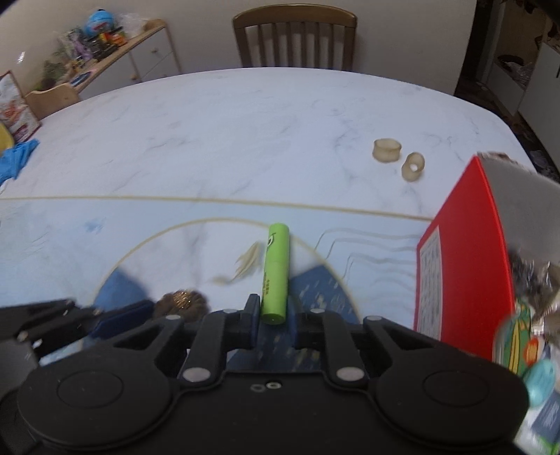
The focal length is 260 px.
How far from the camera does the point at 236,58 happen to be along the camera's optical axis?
0.944 meters

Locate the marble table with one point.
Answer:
[245,140]

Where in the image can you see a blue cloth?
[18,158]

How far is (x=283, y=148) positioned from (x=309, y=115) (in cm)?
7.4

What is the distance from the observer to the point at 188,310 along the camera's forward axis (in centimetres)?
18.1

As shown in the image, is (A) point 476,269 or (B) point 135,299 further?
(B) point 135,299

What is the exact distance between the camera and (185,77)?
1.352 ft

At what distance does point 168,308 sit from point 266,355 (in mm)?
80

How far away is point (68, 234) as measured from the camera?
25.0 cm

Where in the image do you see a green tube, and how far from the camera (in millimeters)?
(275, 277), 159 millimeters

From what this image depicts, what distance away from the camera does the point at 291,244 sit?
21.8cm

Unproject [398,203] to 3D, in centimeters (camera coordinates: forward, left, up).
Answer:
(22.9, -11.9, 3.4)

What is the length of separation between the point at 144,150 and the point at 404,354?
1.176 feet

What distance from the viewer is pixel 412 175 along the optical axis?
237 mm

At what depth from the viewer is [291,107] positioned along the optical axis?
0.319 meters

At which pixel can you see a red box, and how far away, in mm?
(466, 266), 114 mm

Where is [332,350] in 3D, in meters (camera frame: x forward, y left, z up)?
(0.069, -0.017, -0.032)

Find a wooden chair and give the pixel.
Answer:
(296, 14)

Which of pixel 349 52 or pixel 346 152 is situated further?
pixel 349 52

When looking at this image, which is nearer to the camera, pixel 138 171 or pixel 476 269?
pixel 476 269

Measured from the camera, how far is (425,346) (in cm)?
6.9

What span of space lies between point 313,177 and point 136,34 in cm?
108.4
